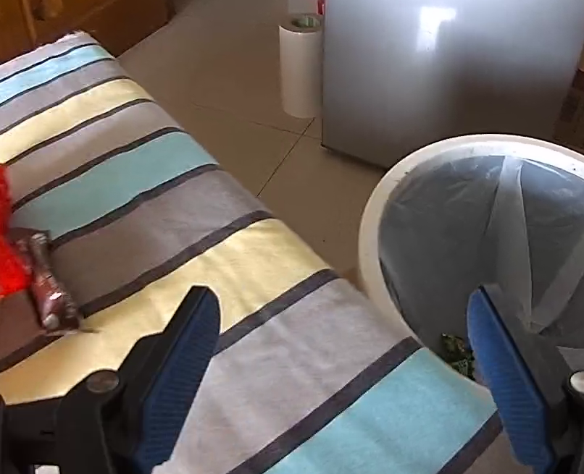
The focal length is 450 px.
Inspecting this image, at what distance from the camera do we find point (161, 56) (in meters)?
1.421

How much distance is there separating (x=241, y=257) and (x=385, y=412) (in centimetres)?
10.0

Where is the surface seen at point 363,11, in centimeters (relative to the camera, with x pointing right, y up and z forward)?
(12.1, 39.9, 71.0)

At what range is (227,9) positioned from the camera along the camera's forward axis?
169.6 centimetres

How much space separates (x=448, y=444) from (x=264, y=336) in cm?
8.8

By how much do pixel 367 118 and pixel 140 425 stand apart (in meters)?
0.881

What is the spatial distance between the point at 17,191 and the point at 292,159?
81.5 centimetres

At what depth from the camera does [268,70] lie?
132.0cm

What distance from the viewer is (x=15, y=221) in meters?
0.236

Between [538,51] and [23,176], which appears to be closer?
[23,176]

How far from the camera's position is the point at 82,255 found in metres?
0.220

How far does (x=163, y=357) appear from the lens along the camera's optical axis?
0.089m

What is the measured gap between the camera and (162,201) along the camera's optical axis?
243 mm

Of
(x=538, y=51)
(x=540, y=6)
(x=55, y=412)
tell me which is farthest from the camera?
(x=538, y=51)

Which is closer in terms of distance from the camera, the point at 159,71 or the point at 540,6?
the point at 540,6

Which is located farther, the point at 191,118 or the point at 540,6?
the point at 191,118

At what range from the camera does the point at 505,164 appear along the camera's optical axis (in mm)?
342

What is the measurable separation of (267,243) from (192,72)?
126.6cm

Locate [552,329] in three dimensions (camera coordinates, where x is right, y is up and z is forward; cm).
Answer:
(25.4, -10.1, 38.3)

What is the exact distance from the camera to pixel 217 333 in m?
0.117

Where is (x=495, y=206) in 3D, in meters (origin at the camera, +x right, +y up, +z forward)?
(0.180, 0.024, 0.368)

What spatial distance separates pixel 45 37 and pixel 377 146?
104.5 centimetres

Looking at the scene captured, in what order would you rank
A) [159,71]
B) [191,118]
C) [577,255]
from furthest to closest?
[159,71] > [191,118] > [577,255]
